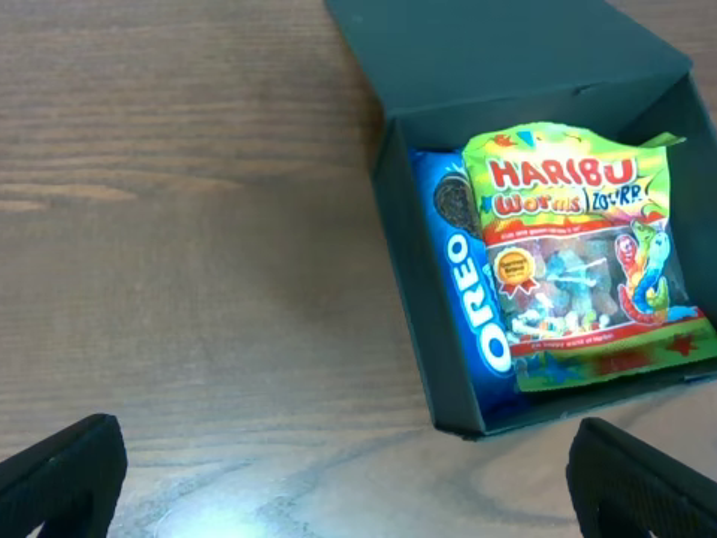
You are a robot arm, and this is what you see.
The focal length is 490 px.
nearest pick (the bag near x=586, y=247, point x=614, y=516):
point x=614, y=516
